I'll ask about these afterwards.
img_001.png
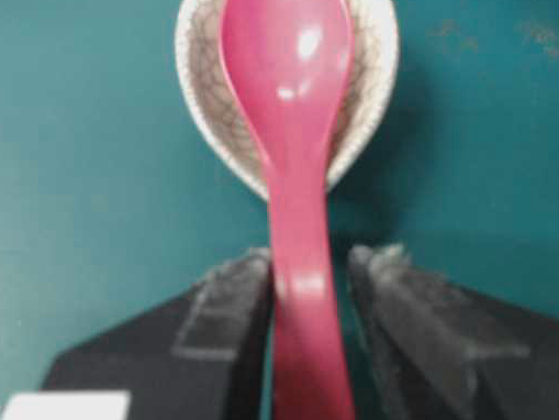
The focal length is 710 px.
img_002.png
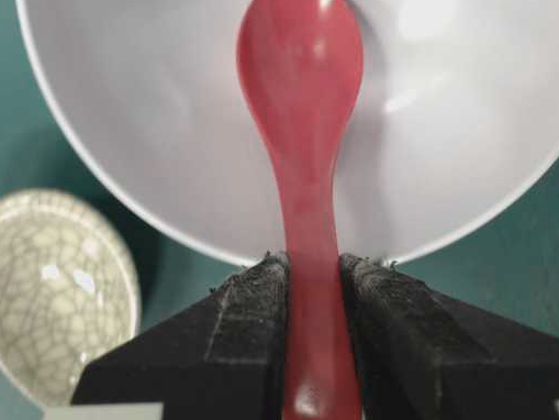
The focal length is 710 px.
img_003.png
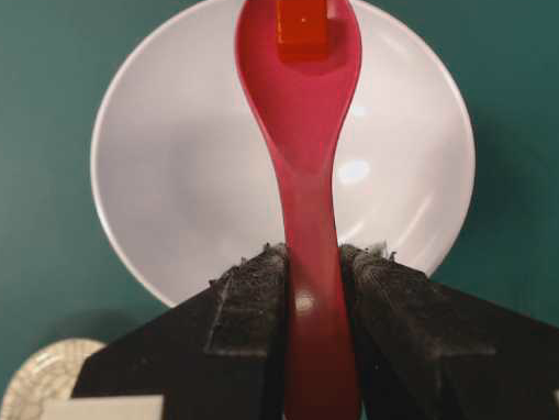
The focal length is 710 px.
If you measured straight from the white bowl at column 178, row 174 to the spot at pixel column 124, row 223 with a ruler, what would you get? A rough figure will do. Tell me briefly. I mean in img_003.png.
About 52 millimetres apart.
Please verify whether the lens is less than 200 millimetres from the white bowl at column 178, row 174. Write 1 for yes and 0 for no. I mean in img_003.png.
0
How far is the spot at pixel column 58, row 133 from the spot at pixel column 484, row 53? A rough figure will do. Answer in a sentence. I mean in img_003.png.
That's roughly 221 millimetres.
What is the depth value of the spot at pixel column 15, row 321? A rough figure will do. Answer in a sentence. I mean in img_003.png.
I'd say 327 millimetres.
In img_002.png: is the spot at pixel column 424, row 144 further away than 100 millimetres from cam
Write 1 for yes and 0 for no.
1
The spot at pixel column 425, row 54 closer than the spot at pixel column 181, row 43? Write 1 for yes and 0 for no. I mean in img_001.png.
0
